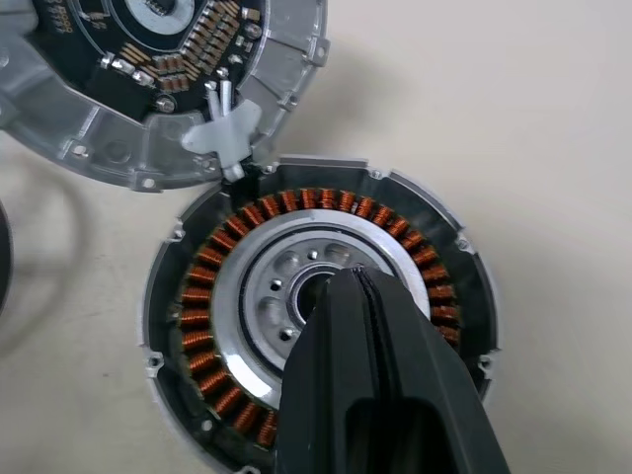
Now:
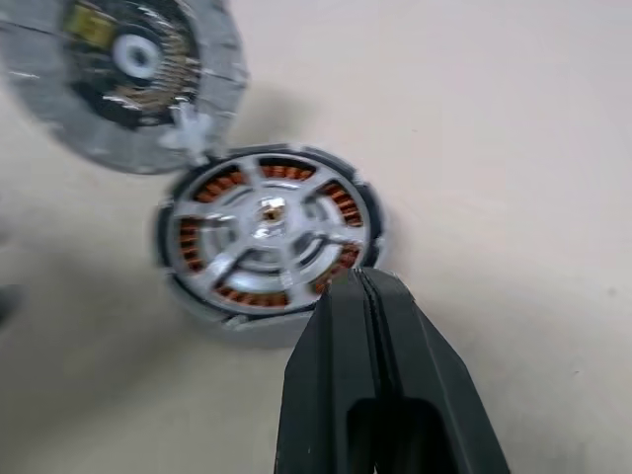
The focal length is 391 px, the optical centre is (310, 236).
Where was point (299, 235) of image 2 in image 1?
hidden
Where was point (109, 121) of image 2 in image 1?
[101, 104]
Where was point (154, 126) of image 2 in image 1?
[175, 115]
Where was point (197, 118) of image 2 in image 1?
[241, 108]
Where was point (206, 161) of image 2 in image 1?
[245, 171]
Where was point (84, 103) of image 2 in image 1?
[65, 71]
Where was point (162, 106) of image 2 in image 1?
[193, 82]
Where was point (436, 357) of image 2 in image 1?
on the gripper
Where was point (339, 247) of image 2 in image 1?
hidden
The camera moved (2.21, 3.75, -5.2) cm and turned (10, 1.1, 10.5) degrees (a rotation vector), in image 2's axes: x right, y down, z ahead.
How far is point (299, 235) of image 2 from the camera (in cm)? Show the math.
In image 1: hidden, so can't triangulate
Depth ~ 15.3 cm
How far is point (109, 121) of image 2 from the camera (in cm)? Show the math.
In image 1: (101, 104)
Lens distortion: small
Without the rotation = (101, 104) rotated by (-10, -1.1, -10.5) degrees = (85, 214)
Disparity in y = 214 - 121 = 93 px
Pixels from centre = 214 - 236 = -22 px
Depth = (focal length * move down - pixels from centre * move ahead) / disparity = (391 * 3.75 - (-22) * (-5.2)) / 93 = (1466.25 - 114.4) / 93 = 1351.85 / 93 = 14.5 cm
